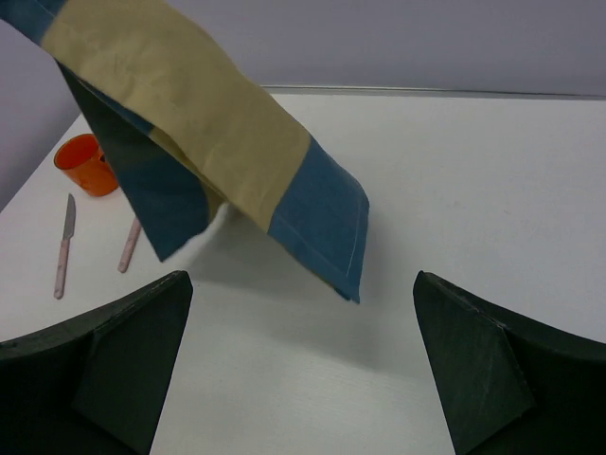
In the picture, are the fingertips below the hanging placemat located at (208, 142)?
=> yes
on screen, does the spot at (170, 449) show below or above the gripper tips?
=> below
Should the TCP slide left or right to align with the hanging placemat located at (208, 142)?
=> left
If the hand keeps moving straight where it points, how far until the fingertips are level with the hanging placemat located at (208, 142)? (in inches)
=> around 5.5 in
